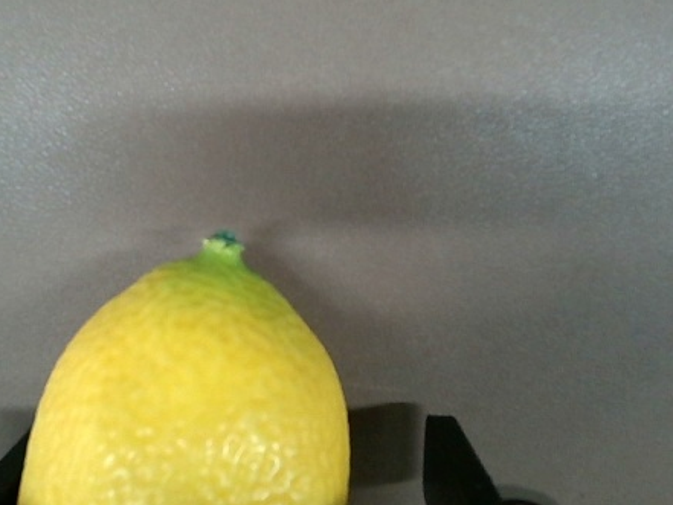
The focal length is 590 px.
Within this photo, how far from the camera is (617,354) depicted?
0.161 meters

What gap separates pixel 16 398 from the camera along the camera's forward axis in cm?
14.0

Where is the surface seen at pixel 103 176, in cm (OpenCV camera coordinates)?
(-5.5, -1.8, 13.3)

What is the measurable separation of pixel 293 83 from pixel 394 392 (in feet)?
0.265

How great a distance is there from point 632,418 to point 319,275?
0.304ft

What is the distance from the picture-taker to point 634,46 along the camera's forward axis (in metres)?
0.147

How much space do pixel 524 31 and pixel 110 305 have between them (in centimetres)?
11.3

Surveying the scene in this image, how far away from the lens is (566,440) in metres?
0.163

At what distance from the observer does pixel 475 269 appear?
0.495 ft

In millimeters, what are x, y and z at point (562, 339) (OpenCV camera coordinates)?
(57, 22, 158)

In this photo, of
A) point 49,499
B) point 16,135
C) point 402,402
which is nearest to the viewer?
point 49,499

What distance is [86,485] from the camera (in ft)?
0.300

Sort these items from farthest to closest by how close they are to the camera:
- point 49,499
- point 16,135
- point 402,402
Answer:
point 402,402 → point 16,135 → point 49,499

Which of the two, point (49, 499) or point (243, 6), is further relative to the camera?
point (243, 6)

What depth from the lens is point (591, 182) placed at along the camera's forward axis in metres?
0.151

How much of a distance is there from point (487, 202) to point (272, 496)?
3.43 inches

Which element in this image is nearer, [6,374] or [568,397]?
[6,374]

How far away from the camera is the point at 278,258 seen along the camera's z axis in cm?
14.3

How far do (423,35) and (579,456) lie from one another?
116 millimetres

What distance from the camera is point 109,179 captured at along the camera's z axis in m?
0.134

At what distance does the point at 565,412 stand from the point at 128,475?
116 millimetres

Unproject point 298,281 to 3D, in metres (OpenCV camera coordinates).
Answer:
(-0.010, 0.007, 0.145)

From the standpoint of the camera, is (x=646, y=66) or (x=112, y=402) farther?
(x=646, y=66)
